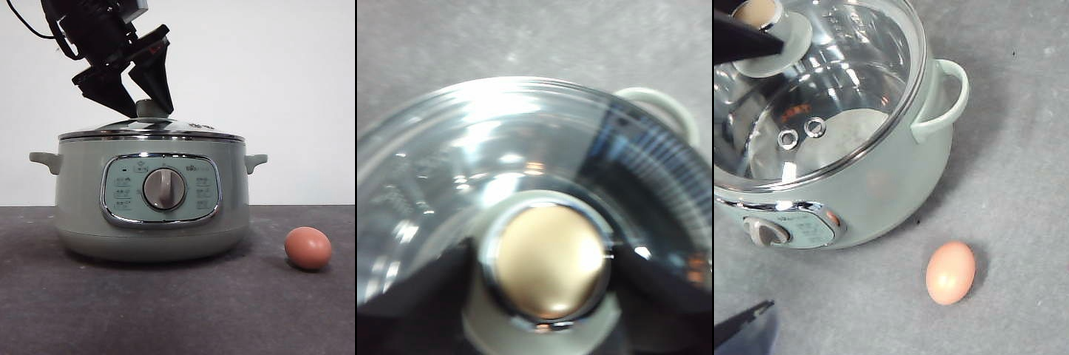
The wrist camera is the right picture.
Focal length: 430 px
Relative to the gripper, the egg seen at (951,272) is on the right.
According to the wrist camera, the knob seen at (795,40) sits relative to the claw's center line at 8.7 cm up.
Relative to the end effector, the pot seen at (891,182) falls on the left.
With respect to the gripper tips, the lateral displacement of the knob seen at (795,40) is 10.9 cm left.
The remaining forward travel before the fingers are even with the egg seen at (951,272) is 22.3 cm.
Projected onto the approach axis, the distance from the fingertips to the knob seen at (795,40) comes to 25.7 cm.
